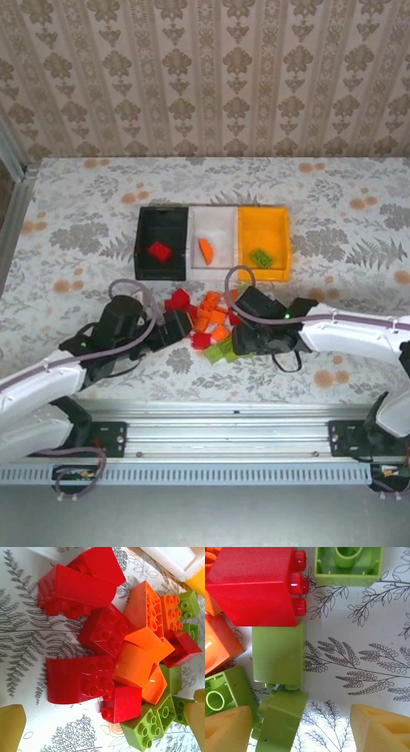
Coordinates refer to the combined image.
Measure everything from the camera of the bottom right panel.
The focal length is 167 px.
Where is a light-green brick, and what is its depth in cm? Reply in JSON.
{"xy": [281, 725], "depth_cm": 9.0}
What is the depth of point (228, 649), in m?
0.10
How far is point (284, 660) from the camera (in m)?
0.10
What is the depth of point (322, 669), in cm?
11.2
